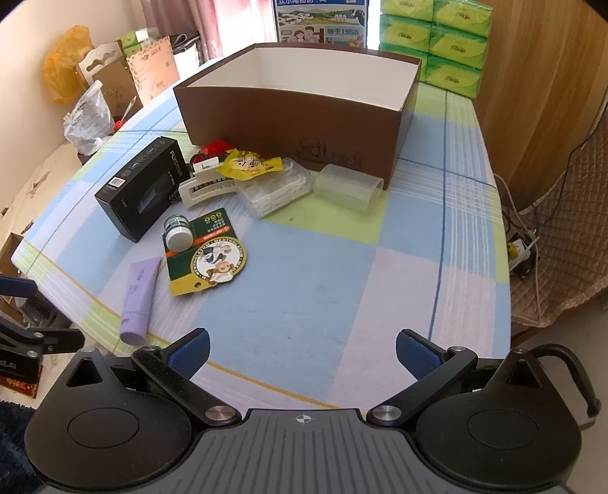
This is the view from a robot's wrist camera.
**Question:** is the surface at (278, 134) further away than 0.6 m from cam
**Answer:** no

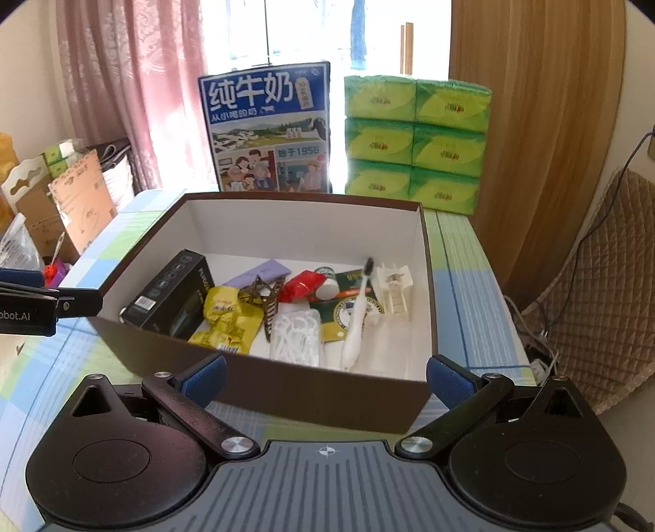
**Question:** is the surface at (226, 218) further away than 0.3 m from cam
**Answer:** yes

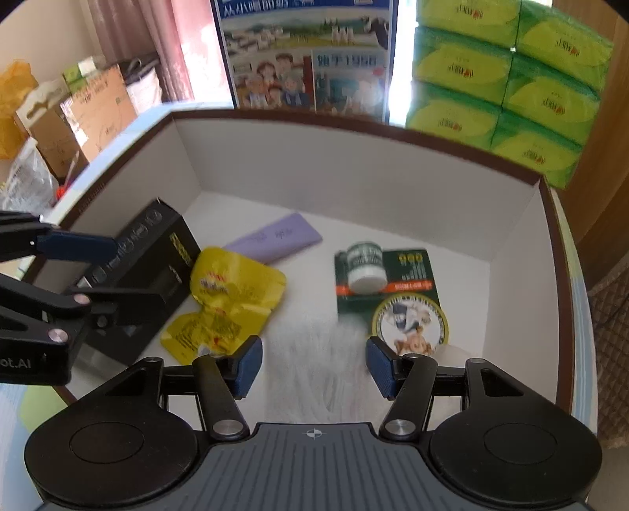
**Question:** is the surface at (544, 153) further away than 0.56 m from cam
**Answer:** no

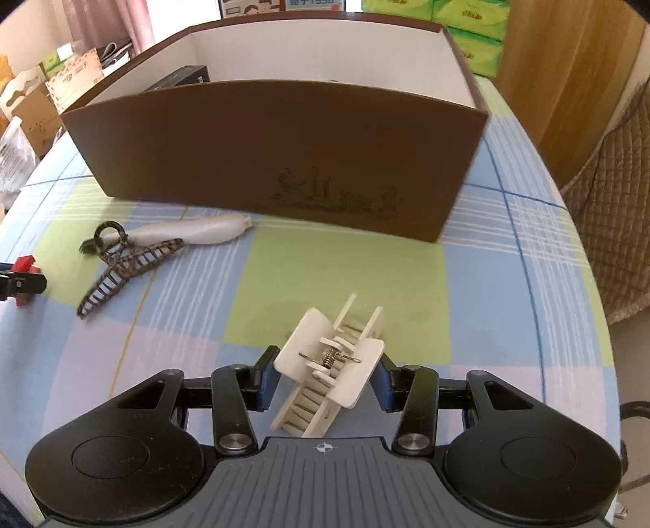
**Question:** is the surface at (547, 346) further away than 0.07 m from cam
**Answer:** yes

